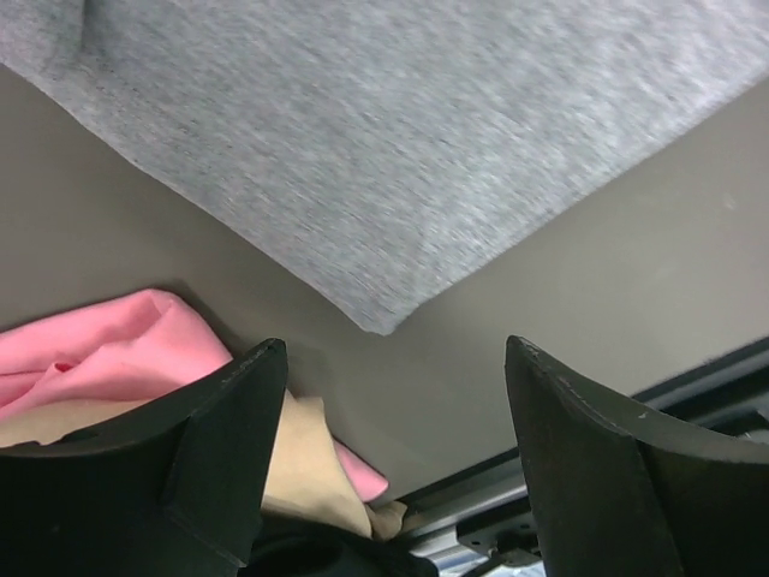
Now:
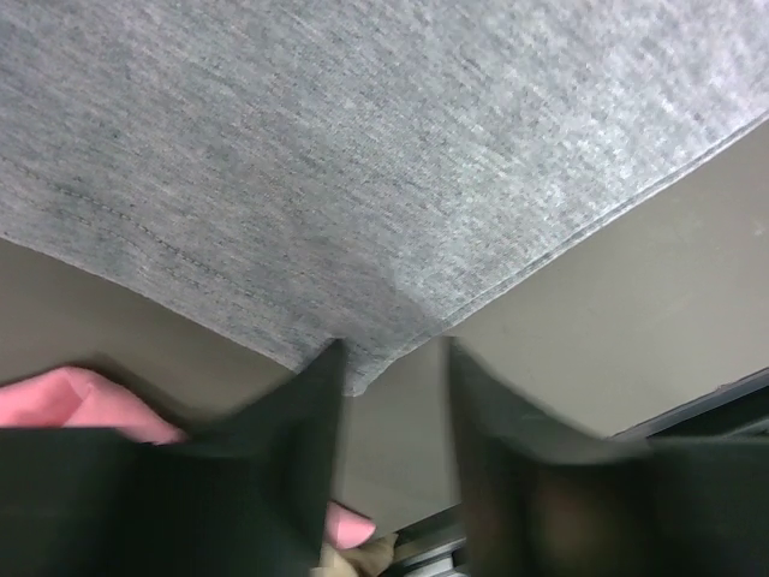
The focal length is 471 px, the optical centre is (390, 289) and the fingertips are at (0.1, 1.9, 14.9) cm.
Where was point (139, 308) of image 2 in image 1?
[219, 236]
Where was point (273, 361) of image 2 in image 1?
[319, 293]
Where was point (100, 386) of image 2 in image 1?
[177, 309]
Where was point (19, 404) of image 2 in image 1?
[109, 319]
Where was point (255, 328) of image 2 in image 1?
[309, 261]
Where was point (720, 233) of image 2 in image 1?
[696, 202]
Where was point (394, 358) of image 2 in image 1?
[420, 301]
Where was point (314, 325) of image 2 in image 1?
[356, 264]
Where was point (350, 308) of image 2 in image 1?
[386, 250]
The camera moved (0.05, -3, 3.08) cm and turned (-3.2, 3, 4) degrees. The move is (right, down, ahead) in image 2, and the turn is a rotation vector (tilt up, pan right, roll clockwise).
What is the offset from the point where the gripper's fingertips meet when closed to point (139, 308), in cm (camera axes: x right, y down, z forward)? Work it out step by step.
Match in image 1: (219, 236)
Lens distortion: small
Without the rotation = (219, 236) rotated by (3.2, -3, -4) degrees = (185, 221)
Shift in y = 221 - 308 = -87 px
Pixels from centre = 221 - 289 = -68 px
Depth = (focal length * move down - pixels from centre * move ahead) / shift = (471 * (-3) - (-68) * 3.08) / (-87) = (-1413 - (-209.44)) / (-87) = -1203.56 / (-87) = 13.8 cm
Right of the camera = (x - centre x) * depth / focal length = (139 - 390) * 13.8 / 471 = -7.4 cm
Down from the camera = (y - centre y) * depth / focal length = (308 - 289) * 13.8 / 471 = 0.6 cm
Offset = (right, down, depth) - fingertips = (-7.4, 0.6, 13.8) - (0.1, 1.9, 14.9) = (-7.5, -1.3, -1.1) cm
If I closed now, would that point be between the fingertips? no
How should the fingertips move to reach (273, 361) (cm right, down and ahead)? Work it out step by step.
Match in image 1: (319, 293)
Lens distortion: small
Without the rotation = (319, 293) rotated by (3.2, -3, -4) degrees = (293, 272)
Shift in y = 272 - 361 = -89 px
Pixels from centre = 272 - 289 = -17 px
Depth = (focal length * move down - pixels from centre * move ahead) / shift = (471 * (-3) - (-17) * 3.08) / (-89) = (-1413 - (-52.36)) / (-89) = -1360.64 / (-89) = 15.3 cm
Right of the camera = (x - centre x) * depth / focal length = (273 - 390) * 15.3 / 471 = -3.8 cm
Down from the camera = (y - centre y) * depth / focal length = (361 - 289) * 15.3 / 471 = 2.3 cm
Offset = (right, down, depth) - fingertips = (-3.8, 2.3, 15.3) - (0.1, 1.9, 14.9) = (-3.9, 0.4, 0.4) cm
If I closed now, would that point be between the fingertips? maybe
